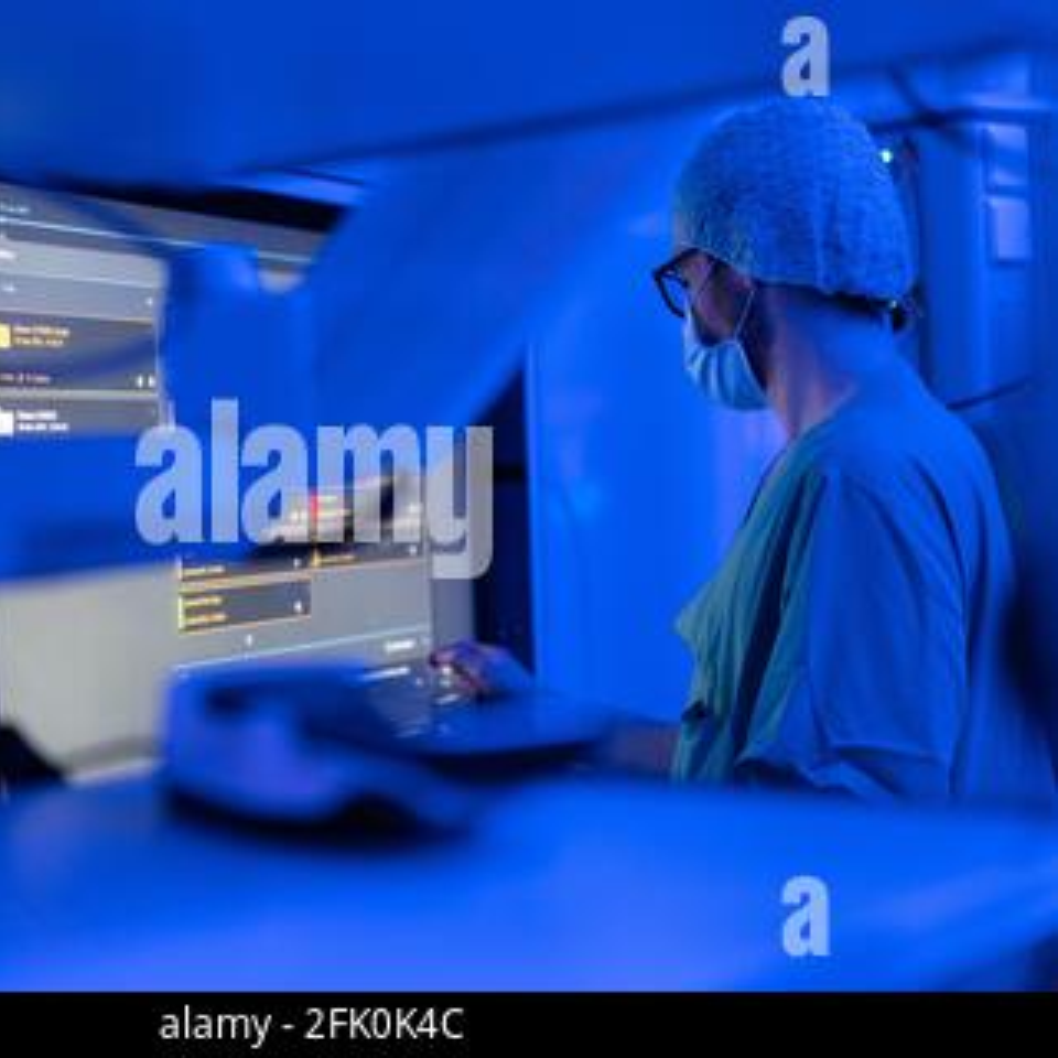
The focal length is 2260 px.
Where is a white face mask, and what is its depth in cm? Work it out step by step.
Location: (722, 365)
Opposite edges: (689, 309), (745, 408)
Size in pixels = √((745 − 689)² + (408 − 309)²) = 114 px
Physical size ≈ 11.9 cm
Depth = focal length × physical size / size in pixels = 2260 × 11.9 / 114 = 235.9 cm
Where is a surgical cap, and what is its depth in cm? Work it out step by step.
Location: (798, 203)
Opposite edges: (692, 157), (910, 252)
Size in pixels = √((910 − 692)² + (252 − 157)²) = 238 px
Physical size ≈ 24.3 cm
Depth = focal length × physical size / size in pixels = 2260 × 24.3 / 238 = 230.7 cm
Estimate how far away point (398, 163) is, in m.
2.057
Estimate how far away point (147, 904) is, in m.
1.881
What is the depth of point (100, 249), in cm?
190.4
